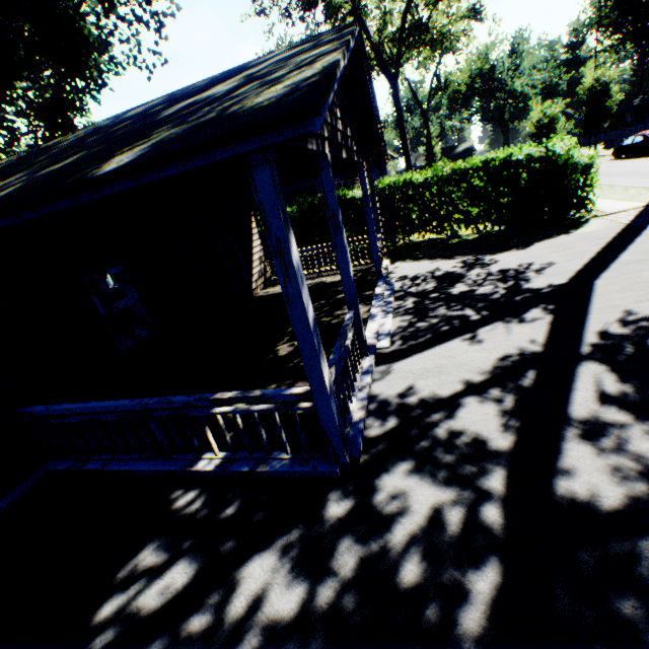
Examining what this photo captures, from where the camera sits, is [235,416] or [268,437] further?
[268,437]

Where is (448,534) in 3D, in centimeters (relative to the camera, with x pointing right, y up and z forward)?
(115, -195, 300)

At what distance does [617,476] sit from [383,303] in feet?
19.4

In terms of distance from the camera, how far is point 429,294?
8.69m

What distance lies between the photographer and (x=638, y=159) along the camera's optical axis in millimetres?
23906

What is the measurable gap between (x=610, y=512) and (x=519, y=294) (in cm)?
545

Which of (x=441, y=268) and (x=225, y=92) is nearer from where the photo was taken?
(x=225, y=92)

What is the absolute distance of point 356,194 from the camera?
1453 cm

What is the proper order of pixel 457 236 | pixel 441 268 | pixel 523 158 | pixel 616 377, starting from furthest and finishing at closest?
pixel 457 236 > pixel 523 158 > pixel 441 268 > pixel 616 377

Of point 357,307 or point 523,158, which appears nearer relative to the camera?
point 357,307

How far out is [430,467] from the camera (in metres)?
3.71

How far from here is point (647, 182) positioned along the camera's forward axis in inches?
620

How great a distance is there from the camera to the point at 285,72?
11.2 ft

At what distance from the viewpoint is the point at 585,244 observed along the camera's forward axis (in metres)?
9.45

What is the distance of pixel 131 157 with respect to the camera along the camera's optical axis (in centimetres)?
244

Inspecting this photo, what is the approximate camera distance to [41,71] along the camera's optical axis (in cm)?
1221

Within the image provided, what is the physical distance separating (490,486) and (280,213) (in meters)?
3.39

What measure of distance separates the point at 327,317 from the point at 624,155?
110 feet

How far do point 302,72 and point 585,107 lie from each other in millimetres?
46497

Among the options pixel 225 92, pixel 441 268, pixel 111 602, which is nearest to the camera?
pixel 111 602

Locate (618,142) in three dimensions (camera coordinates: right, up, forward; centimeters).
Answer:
(3178, 1970, 3512)

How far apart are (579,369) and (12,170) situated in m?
9.16

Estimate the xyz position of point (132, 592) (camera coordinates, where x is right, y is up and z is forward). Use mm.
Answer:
(-1886, -2633, 3186)
